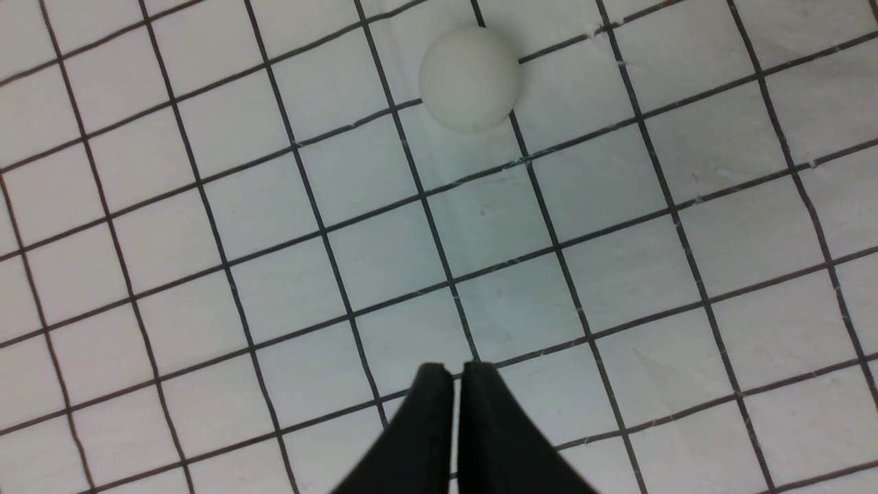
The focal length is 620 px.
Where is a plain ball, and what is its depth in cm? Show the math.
Position in the image: (470, 74)
Opposite edges: (419, 79), (520, 79)
Apparent span = 520 − 419 = 101 px
Actual span ≈ 4.1 cm
Depth = focal length × actual span / apparent span = 620 × 4.1 / 101 = 25.2 cm
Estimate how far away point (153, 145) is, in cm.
28.4
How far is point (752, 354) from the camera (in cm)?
24.6
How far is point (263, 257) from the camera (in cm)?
27.6
